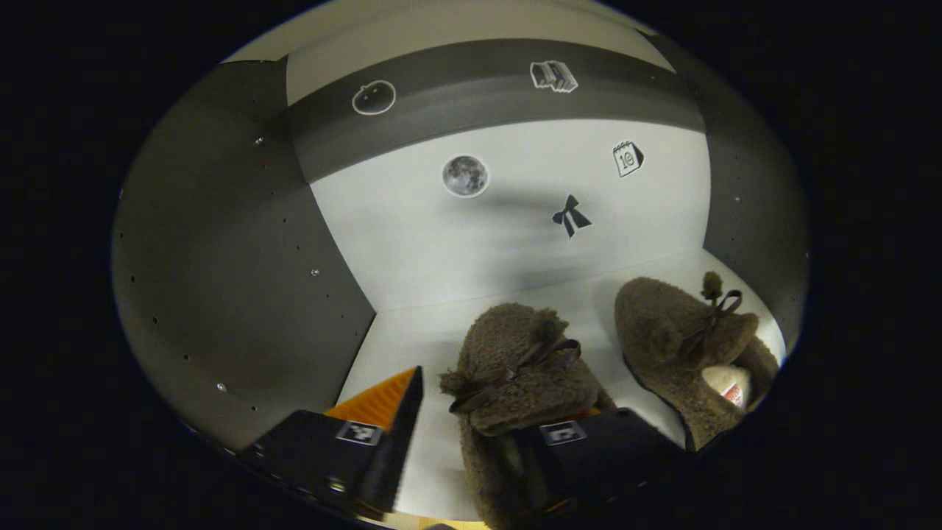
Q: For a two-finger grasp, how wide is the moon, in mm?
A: 44 millimetres
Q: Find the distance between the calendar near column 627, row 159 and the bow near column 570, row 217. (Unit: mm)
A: 107 millimetres
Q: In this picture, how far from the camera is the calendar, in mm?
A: 193 millimetres
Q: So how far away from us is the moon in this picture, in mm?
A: 209 millimetres
